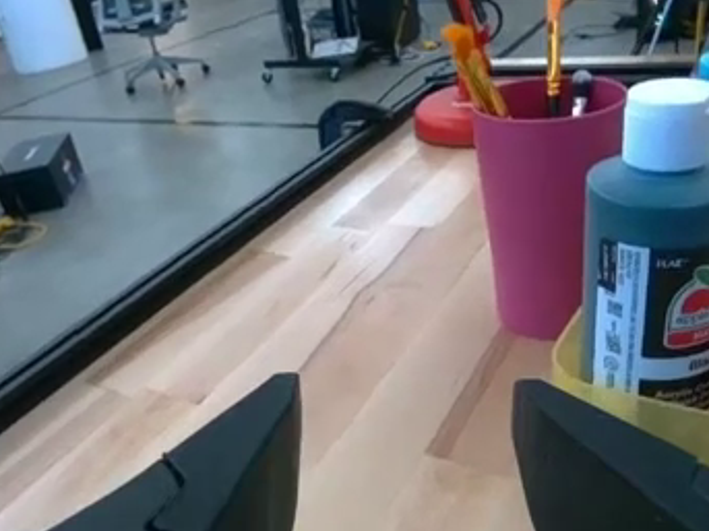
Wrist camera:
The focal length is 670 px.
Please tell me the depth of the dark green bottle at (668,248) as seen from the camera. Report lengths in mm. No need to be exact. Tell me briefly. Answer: Along the camera's viewing axis, the dark green bottle at (668,248) is 208 mm out.
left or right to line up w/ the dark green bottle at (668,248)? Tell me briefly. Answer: Measured against the claw, the dark green bottle at (668,248) lies right.
